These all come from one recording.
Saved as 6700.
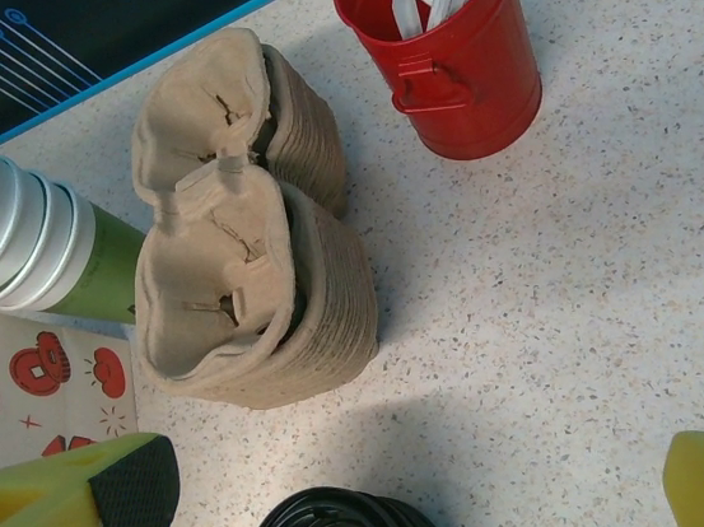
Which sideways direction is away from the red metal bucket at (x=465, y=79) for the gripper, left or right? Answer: left
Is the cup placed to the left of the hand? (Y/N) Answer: Y
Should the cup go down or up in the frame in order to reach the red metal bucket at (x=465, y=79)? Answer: up
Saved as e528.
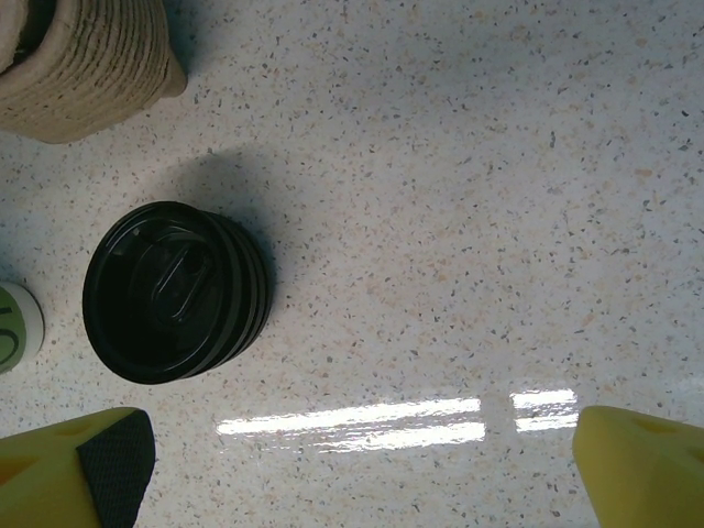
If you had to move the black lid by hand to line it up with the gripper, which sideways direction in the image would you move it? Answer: right
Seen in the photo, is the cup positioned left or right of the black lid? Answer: left
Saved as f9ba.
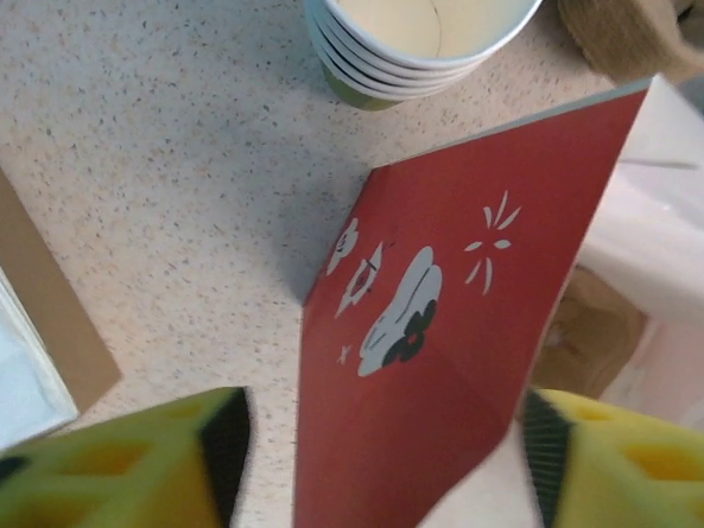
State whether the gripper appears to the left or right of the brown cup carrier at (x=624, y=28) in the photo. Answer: left
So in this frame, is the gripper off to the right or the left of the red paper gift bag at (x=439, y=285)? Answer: left
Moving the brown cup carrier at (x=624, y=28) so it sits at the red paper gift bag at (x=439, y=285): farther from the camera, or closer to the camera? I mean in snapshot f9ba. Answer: closer
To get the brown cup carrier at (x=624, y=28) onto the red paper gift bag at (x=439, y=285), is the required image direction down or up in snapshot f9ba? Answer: down
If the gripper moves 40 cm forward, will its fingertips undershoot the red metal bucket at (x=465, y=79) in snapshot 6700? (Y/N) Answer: N
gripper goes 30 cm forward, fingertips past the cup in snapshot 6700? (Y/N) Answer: Y
